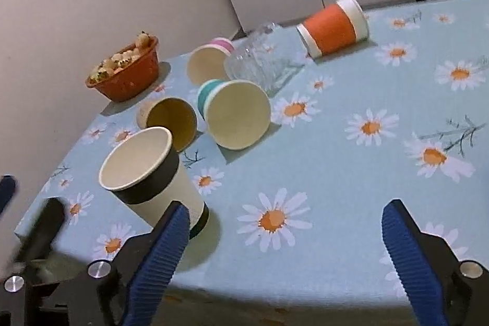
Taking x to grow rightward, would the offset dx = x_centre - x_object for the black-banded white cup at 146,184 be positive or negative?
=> positive
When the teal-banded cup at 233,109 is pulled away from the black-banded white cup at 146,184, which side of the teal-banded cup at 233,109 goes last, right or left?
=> left
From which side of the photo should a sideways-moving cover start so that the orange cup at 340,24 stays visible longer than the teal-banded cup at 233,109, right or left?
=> left
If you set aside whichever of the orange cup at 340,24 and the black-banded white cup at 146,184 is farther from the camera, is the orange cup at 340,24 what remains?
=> no
